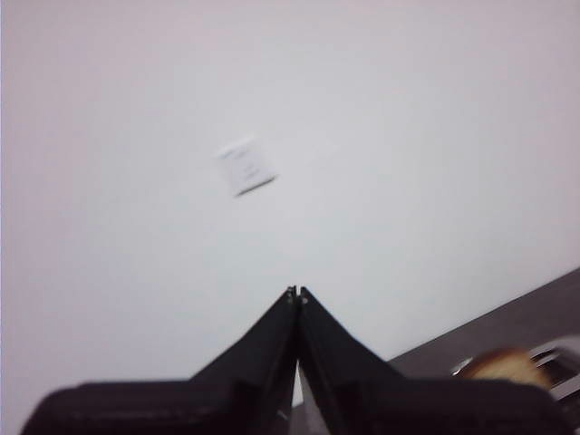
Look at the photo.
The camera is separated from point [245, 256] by 86 cm.
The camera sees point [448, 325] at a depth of 90 cm.
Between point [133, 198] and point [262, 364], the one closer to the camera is point [262, 364].
